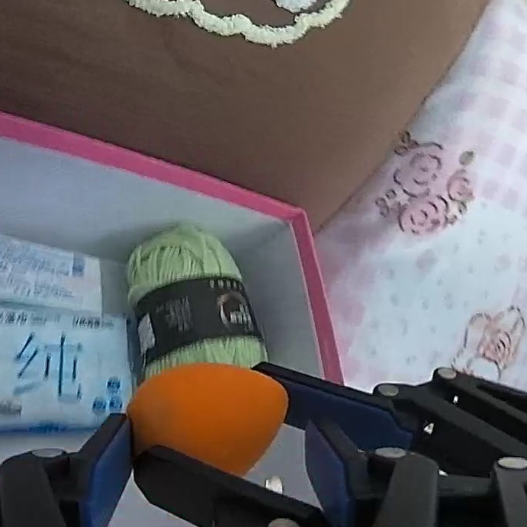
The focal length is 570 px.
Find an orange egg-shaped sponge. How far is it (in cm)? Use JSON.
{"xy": [204, 416], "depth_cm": 15.4}
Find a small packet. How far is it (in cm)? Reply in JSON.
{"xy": [36, 275], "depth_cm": 33.8}
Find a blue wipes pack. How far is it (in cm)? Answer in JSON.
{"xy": [28, 382], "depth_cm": 30.9}
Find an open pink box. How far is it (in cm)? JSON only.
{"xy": [59, 146], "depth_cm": 29.1}
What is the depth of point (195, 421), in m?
0.153
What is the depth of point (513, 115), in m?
0.378
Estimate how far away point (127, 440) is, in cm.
14.3
